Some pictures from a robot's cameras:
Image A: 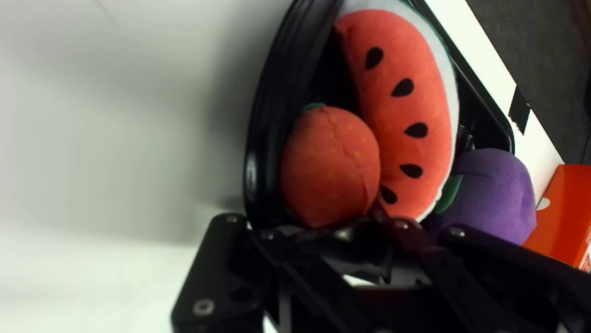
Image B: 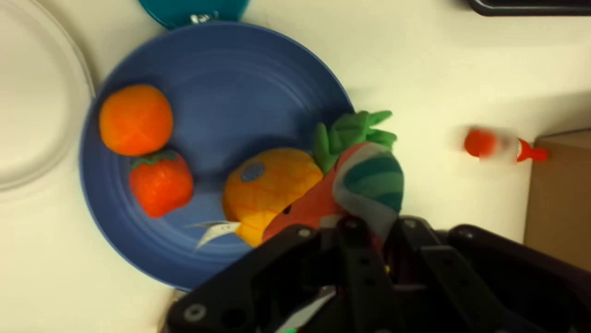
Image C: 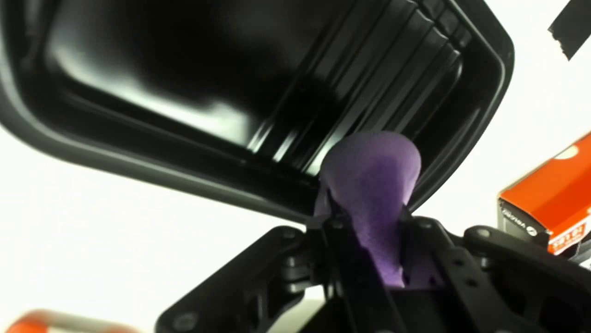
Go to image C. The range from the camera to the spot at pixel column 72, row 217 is seventeen centimetres.
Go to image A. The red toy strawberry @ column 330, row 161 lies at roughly thirteen centimetres from the camera.
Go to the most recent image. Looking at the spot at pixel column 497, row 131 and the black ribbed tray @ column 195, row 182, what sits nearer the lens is the black ribbed tray @ column 195, row 182.
